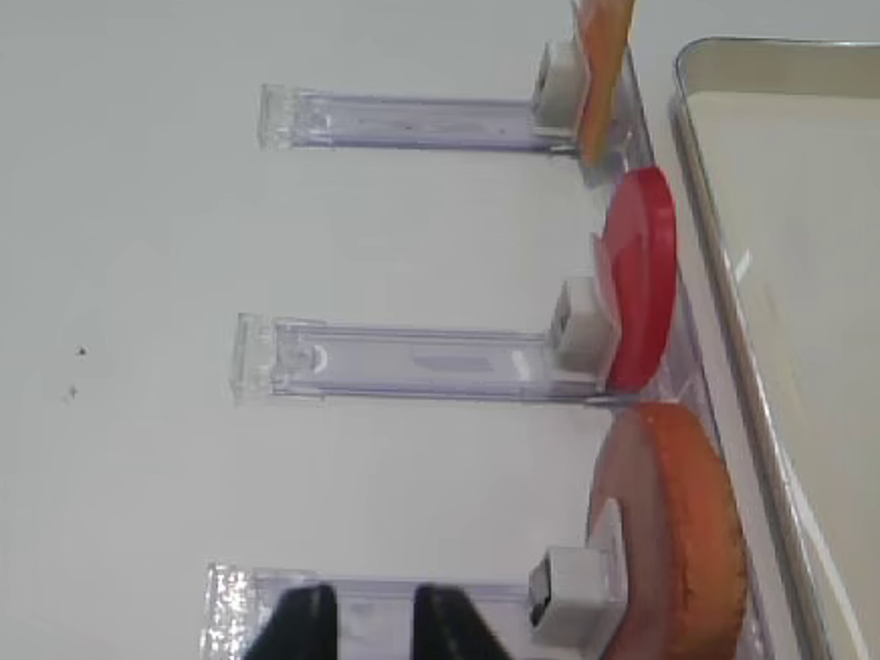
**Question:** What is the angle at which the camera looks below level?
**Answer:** 50 deg.

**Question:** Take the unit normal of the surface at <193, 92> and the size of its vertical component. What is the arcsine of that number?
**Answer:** 90 deg.

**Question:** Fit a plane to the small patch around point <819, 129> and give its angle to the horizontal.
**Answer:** 0 deg.

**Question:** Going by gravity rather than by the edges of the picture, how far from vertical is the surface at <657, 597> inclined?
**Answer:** 4 deg.

